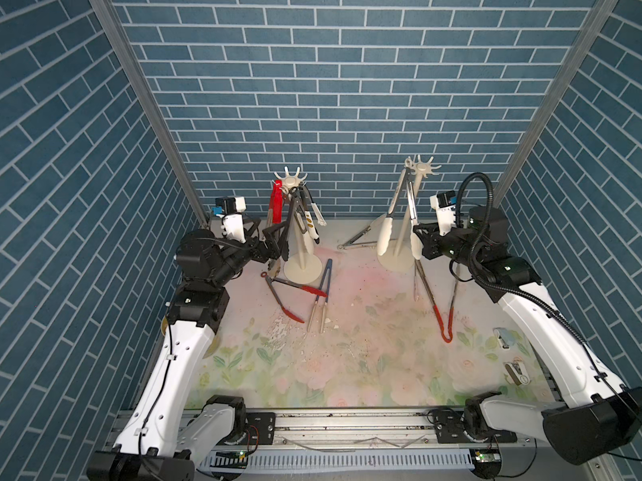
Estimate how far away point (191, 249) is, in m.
0.49
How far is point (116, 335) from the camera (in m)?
0.76
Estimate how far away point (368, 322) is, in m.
0.95
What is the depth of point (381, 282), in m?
1.04
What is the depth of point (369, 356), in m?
0.87
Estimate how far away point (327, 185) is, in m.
1.14
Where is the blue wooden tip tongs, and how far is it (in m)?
(329, 261), 1.081 m
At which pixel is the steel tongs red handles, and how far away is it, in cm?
(448, 338), 90.2 cm
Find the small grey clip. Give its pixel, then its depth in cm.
(514, 373), 82.2 cm
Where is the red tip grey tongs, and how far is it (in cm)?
(314, 291), 99.9 cm
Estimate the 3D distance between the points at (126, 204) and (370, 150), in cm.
75.7
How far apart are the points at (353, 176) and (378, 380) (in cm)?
69.7
